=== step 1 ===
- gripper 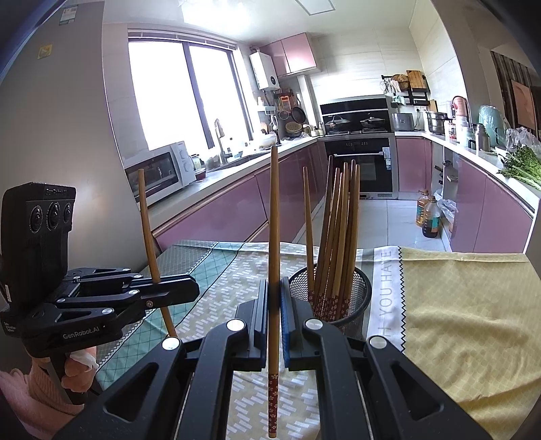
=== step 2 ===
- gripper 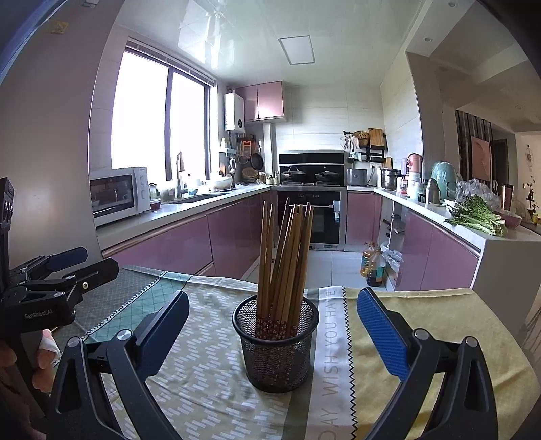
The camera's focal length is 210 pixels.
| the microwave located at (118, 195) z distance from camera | 2.5 feet. |
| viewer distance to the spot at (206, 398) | 0.6 feet. |
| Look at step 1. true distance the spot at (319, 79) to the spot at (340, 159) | 4.0 feet. |
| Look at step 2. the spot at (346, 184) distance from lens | 7.7 feet. |
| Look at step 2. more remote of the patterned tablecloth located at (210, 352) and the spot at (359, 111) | The spot at (359, 111). |
